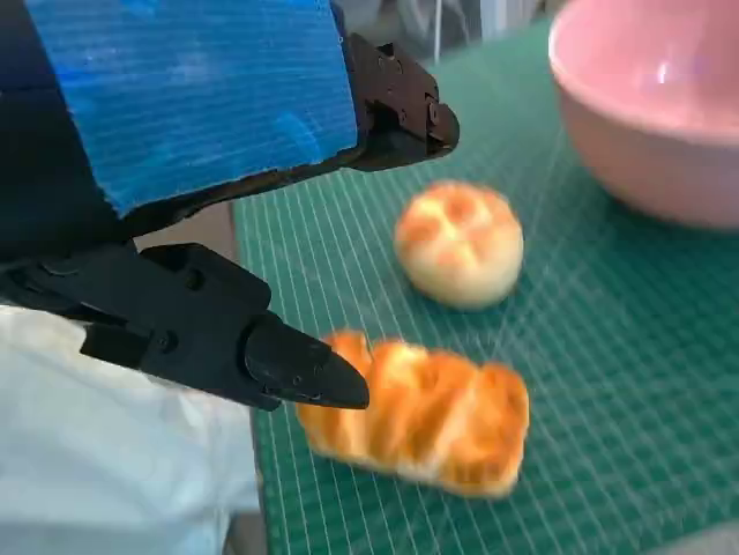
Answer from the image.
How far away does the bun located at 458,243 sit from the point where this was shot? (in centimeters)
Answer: 25.0 cm.
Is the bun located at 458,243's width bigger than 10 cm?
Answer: No.
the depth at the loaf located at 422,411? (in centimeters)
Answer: 18.6 cm.
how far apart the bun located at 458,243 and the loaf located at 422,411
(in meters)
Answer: 0.102 m.
